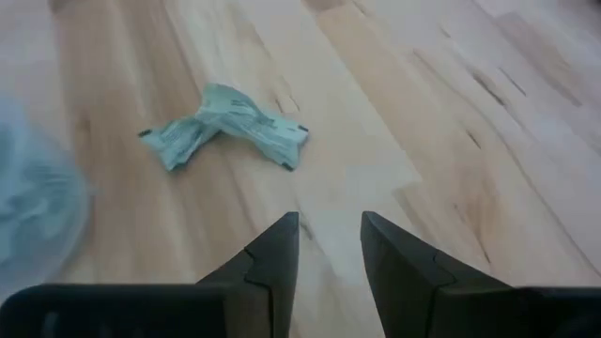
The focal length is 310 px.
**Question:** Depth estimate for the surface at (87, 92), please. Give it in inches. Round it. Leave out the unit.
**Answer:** 8

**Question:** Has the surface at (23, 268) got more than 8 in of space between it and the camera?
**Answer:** nope

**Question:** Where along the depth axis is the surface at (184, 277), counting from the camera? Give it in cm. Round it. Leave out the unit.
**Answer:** 15

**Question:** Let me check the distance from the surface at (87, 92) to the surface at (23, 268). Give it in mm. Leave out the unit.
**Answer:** 110

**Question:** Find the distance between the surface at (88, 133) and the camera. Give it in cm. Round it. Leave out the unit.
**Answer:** 18

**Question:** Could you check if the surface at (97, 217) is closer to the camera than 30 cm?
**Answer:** yep

